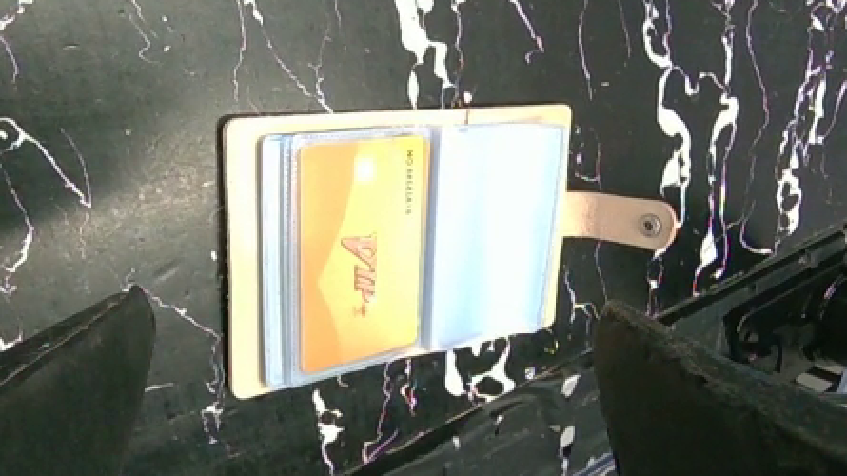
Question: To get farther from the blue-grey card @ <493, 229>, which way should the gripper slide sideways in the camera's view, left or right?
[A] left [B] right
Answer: A

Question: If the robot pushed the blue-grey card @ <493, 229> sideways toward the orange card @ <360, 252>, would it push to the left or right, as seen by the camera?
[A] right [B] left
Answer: B

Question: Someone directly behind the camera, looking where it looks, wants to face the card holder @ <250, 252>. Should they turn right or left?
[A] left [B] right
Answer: A

